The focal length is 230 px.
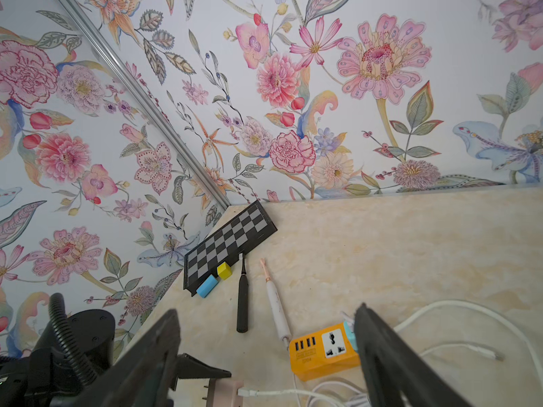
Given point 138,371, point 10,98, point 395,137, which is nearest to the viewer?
point 138,371

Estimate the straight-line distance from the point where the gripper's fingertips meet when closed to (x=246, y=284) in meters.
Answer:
0.510

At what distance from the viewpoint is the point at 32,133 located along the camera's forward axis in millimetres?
594

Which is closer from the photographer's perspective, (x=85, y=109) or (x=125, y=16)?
(x=125, y=16)

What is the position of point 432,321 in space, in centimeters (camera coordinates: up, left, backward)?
(-16.5, -24.2, -35.1)

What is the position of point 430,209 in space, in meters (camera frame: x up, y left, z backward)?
(-0.010, -0.332, -0.480)

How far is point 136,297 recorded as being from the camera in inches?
30.13

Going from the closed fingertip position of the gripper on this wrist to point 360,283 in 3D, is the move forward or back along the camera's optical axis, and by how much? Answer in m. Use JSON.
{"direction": "forward", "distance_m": 0.350}

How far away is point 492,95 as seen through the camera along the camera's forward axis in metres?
0.379

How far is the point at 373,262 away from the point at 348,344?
16.4 cm

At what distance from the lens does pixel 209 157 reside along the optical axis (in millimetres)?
849

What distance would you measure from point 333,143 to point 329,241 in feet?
0.746

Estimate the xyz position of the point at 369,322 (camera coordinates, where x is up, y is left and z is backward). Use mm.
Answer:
(-43, -39, -92)

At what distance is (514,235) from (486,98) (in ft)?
0.705

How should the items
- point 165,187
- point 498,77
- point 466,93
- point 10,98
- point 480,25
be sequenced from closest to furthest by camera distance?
point 480,25 → point 498,77 → point 466,93 → point 10,98 → point 165,187

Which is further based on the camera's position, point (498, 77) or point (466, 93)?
point (466, 93)

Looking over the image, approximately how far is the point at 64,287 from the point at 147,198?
0.318m

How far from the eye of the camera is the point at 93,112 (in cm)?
69.4

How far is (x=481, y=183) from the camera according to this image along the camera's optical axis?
48.1 centimetres

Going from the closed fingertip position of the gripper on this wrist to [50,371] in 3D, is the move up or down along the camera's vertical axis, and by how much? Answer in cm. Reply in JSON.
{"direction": "down", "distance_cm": 10.5}

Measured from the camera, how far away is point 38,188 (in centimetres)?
60.1

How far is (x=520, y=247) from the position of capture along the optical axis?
0.358 metres

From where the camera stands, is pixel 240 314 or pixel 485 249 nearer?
pixel 485 249

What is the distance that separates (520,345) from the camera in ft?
0.955

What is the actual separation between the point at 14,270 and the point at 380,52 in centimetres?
95.3

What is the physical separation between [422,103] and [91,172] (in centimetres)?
88.2

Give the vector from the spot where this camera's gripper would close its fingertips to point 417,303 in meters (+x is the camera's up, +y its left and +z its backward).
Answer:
(-0.103, -0.236, -0.280)
